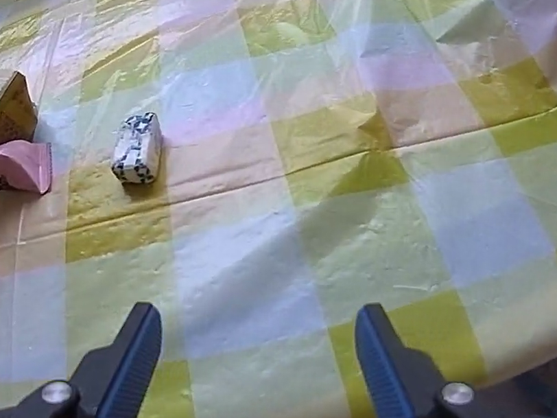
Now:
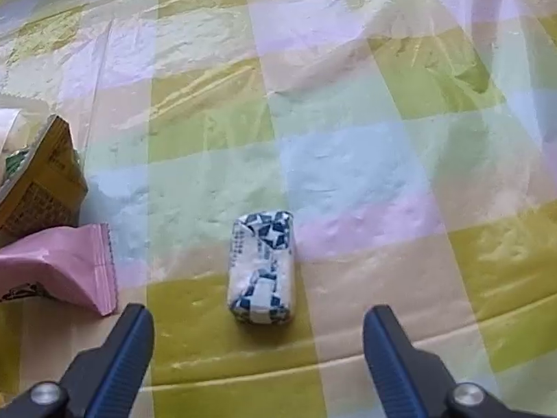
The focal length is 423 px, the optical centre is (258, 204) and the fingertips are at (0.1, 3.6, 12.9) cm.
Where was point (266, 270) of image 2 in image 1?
[135, 145]
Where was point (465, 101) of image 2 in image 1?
[304, 40]
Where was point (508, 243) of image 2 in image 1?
[317, 123]
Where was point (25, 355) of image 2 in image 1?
out of view
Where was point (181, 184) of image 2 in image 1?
[98, 113]
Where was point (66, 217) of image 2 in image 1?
[23, 135]
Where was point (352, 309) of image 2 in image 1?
[195, 170]
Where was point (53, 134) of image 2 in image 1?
[15, 82]
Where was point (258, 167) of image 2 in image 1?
[147, 97]
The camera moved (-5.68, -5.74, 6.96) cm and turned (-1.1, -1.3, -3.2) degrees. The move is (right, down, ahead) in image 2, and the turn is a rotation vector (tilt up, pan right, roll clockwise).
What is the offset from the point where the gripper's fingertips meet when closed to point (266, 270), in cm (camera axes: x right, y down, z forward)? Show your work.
Match in image 1: (135, 145)
Lens distortion: small
Corrected for the turn = (135, 145) rotated by (1.1, 1.3, 3.2) degrees = (149, 131)
Shift in y = 131 − 270 = -139 px
Pixels from centre = 131 − 204 = -73 px
Depth = (focal length × move down − pixels from centre × move ahead) ÷ shift = (423 × (-5.74) − (-73) × 6.96) ÷ (-139) = (-2428.02 − (-508.08)) ÷ (-139) = -1919.94 ÷ (-139) = 13.8 cm
Right of the camera = (x − centre x) × depth ÷ focal length = (266 − 258) × 13.8 ÷ 423 = 0.3 cm
Down from the camera = (y − centre y) × depth ÷ focal length = (270 − 204) × 13.8 ÷ 423 = 2.2 cm
From the fingertips = (right, down, depth) − fingertips = (0.3, 2.2, 13.8) − (0.1, 3.6, 12.9) = (0.2, -1.4, 0.9) cm
Between the fingers? maybe
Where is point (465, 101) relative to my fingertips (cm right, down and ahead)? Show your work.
Match in image 1: (304, 40)
Lens distortion: too large to triangulate
Estimated depth ≈ 17.5 cm
Right of the camera ≈ 9.6 cm
Down from the camera ≈ -4.8 cm
From the fingertips = (right, down, depth) − fingertips = (9.6, -4.8, 17.5) − (0.1, 3.6, 12.9) = (9.5, -8.4, 4.6) cm
Between the fingers? no
